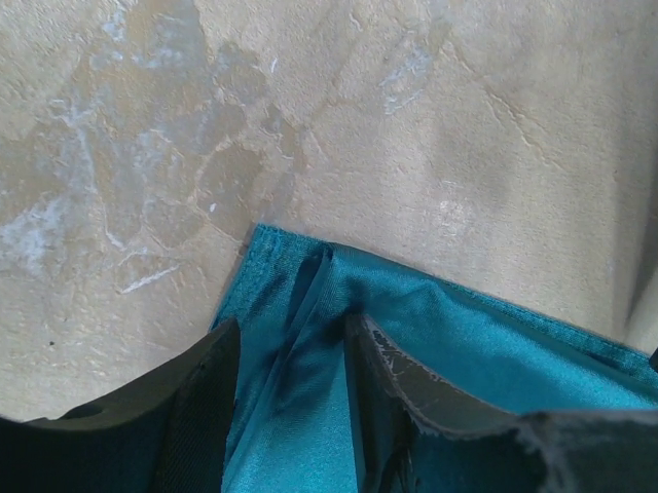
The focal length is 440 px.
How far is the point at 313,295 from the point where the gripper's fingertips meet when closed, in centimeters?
1.1

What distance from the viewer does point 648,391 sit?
176 millimetres

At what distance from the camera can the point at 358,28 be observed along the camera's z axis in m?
0.145

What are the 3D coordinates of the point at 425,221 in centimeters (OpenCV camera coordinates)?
(3.4, -0.9, 15.8)

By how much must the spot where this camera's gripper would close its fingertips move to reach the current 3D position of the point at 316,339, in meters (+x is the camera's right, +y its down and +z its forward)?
(0.005, 0.006, 0.006)

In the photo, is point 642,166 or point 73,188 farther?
point 642,166

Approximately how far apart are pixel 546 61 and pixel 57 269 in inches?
7.11

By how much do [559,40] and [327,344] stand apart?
0.444ft

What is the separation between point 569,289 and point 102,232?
170mm

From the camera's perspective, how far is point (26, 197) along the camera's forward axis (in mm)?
135

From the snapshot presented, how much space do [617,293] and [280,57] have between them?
157 mm

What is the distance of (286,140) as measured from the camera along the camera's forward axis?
0.146m

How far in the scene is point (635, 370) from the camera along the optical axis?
0.179 metres

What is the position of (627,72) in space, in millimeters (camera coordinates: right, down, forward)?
(110, -64, 163)

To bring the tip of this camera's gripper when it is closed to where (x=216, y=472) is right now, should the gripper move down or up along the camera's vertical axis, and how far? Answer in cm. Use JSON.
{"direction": "down", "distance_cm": 3.3}

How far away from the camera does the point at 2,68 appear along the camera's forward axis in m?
0.129

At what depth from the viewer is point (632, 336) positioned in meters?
0.180

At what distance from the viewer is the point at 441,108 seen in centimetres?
15.3

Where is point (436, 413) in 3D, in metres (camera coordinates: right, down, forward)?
(0.018, 0.028, 0.075)

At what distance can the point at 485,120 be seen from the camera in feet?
0.513

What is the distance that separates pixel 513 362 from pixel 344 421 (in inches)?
2.62

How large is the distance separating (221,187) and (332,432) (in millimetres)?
96

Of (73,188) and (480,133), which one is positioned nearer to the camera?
(73,188)

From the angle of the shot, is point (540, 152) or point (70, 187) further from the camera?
point (540, 152)

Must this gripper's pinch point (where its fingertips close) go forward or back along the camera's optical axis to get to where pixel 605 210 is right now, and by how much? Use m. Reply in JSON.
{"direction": "forward", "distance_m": 0.022}
